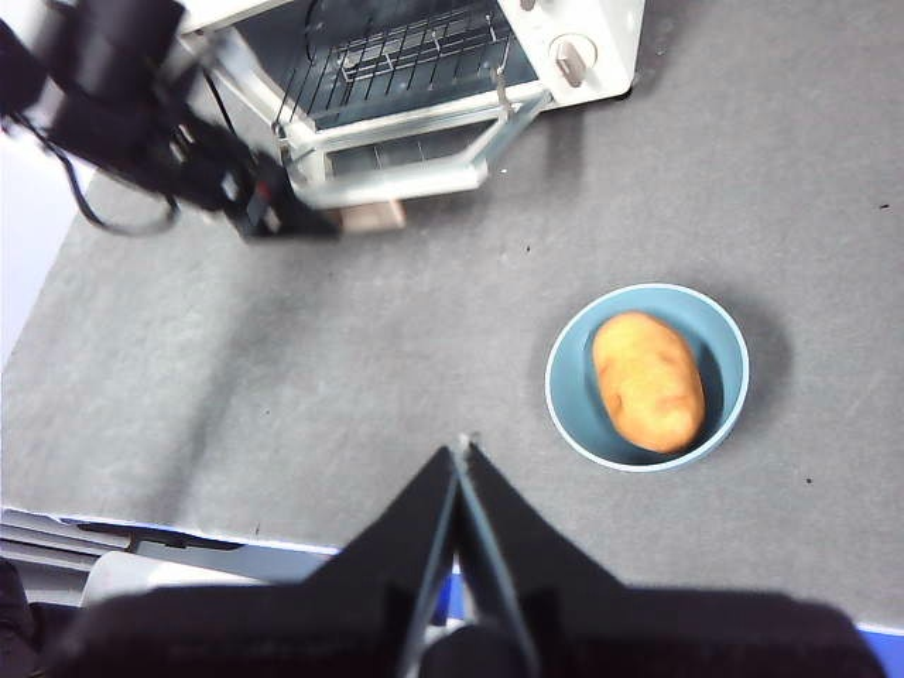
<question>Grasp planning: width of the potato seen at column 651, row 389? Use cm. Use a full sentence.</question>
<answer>The physical width of the potato seen at column 651, row 389 comes out to 5.7 centimeters.</answer>
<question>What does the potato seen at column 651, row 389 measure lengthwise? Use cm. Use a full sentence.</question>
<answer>Based on the photo, the length of the potato seen at column 651, row 389 is estimated at 8.9 centimeters.</answer>
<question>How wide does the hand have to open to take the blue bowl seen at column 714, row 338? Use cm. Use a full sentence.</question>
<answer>The blue bowl seen at column 714, row 338 is approximately 12.0 centimeters in width.</answer>
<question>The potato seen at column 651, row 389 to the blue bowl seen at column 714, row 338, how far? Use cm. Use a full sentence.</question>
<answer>The vector from the potato seen at column 651, row 389 to the blue bowl seen at column 714, row 338 has a length of 5.8 centimeters.</answer>
